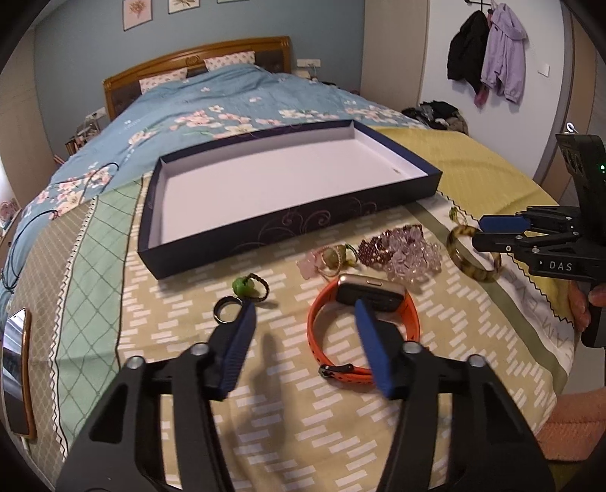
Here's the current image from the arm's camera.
Operator: the depth at the surface at 227,115, in centimeters?
Robot: 69.9 cm.
Operator: the depth at the blue flowered quilt at 227,102, in centimeters?
Robot: 86.3 cm.
Operator: the depth at the surface at 423,93, in centimeters?
Robot: 151.4 cm.
